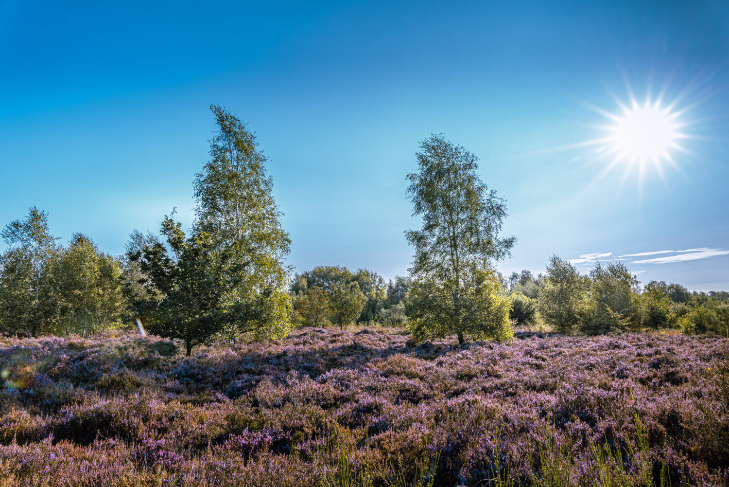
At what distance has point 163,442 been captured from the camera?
3.71 metres

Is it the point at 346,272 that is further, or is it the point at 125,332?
the point at 346,272

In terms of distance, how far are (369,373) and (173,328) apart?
715 centimetres

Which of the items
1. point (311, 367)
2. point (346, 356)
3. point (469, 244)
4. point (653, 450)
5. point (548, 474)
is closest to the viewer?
point (548, 474)

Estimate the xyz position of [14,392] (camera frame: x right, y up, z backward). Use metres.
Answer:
(-6.94, -2.95, -5.26)

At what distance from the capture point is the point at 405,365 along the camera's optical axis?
28.7 ft

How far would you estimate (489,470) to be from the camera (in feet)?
9.57

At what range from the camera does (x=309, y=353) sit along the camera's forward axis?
11547 mm

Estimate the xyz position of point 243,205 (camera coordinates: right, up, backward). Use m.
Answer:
(-5.90, 1.85, -12.96)

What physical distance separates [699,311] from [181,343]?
31498 mm

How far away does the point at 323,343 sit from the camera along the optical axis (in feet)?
46.5

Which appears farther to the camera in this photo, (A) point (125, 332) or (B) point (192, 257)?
(A) point (125, 332)

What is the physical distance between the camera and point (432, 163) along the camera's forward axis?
14820 millimetres

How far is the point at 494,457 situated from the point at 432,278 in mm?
11339

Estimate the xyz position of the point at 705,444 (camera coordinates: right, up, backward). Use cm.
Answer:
(395, -233, -307)

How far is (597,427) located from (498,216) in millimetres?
11731

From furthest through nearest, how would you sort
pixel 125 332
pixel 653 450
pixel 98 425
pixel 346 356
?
pixel 125 332 → pixel 346 356 → pixel 98 425 → pixel 653 450

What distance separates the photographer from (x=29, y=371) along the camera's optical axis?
6738 millimetres

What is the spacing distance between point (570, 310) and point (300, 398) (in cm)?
2698

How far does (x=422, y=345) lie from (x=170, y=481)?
12.3 metres

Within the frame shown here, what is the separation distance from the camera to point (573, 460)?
3.00m

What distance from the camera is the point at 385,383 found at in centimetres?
696

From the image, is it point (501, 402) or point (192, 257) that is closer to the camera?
point (501, 402)
